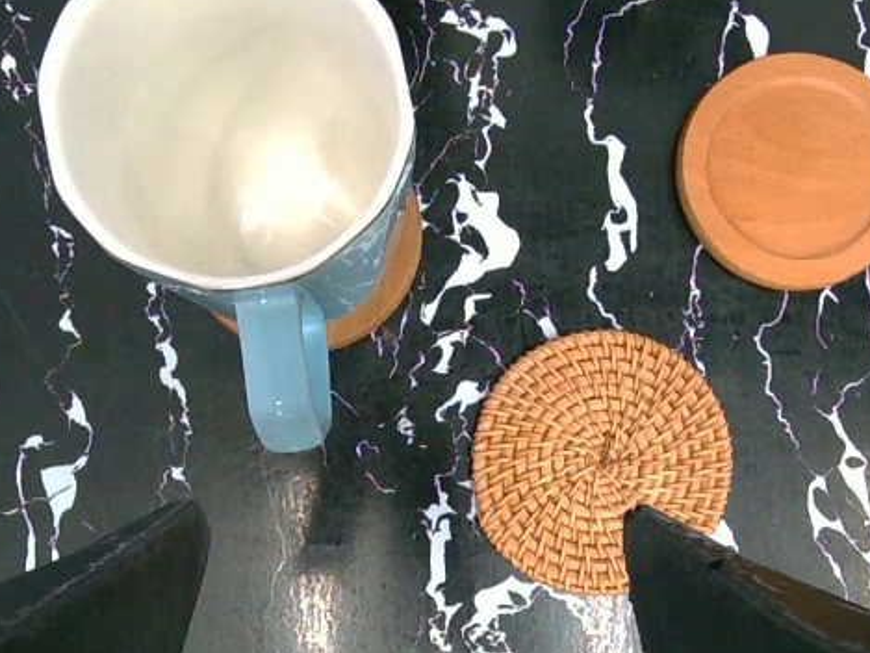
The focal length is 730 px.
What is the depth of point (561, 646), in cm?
27.2
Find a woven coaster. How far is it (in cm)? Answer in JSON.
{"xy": [603, 423], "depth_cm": 26.9}
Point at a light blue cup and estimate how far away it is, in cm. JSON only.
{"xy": [227, 117], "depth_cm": 22.9}
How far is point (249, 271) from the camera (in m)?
0.261
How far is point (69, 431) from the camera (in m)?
0.274
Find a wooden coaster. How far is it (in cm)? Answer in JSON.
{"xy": [796, 171], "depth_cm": 27.2}
